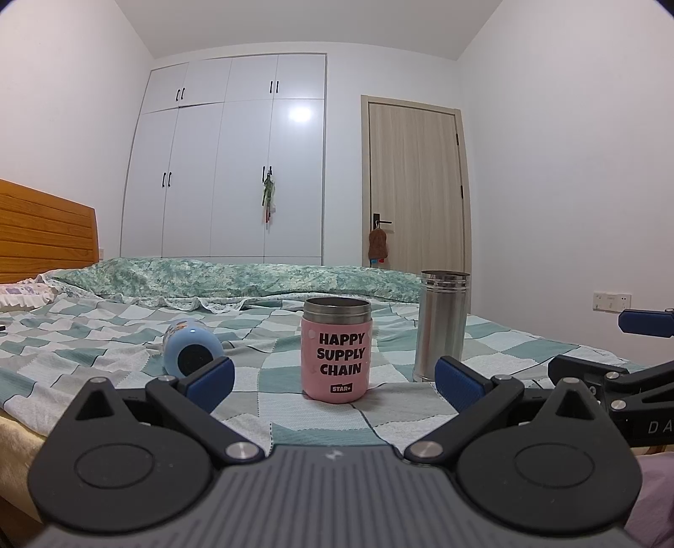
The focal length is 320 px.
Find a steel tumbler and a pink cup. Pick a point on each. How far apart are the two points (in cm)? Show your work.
Steel tumbler: at (445, 291), depth ≈ 35.4 cm
Pink cup: at (335, 324), depth ≈ 32.4 cm
Offset across the image ≈ 13.3 cm
Depth offset = 35.4 - 32.4 = 3.0 cm
Distance = √(offset across the image² + depth offset²) = √(13.3² + 3.0²) = 13.6 cm
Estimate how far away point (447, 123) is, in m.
2.387
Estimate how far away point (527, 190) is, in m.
1.702
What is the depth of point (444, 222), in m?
2.390
